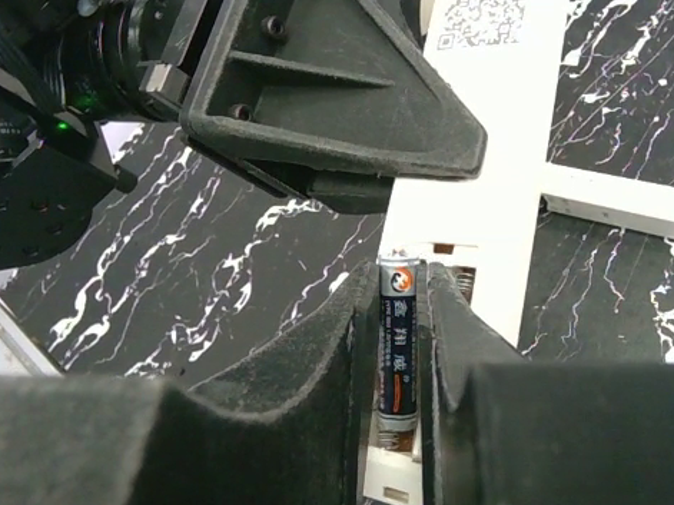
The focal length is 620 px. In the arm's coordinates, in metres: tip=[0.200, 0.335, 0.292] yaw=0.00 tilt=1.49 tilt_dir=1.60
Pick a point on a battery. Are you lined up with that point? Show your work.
Battery: at (395, 268)
Spot straight below the gripper: (396, 277)
Gap right in the image ≈ 0.004 m
Gap up in the image ≈ -0.003 m
Image right, in the arm's axes = (cos(yaw), sin(yaw)) = (cos(0.00), sin(0.00)) = (1.000, 0.000)
Image up, in the arm's axes = (-sin(yaw), cos(yaw)) = (0.000, 1.000)
Move = gap right * image right + gap up * image up = 0.004 * (1.000, 0.000) + (-0.003) * (0.000, 1.000) = (0.004, -0.003) m
New position = tip + move = (0.200, 0.335) + (0.004, -0.003) = (0.204, 0.332) m
Length of the move = sqrt(0.004^2 + (-0.003)^2) = 0.005 m
Lined up (within 0.02 m)? 0.005 < 0.02, so yes
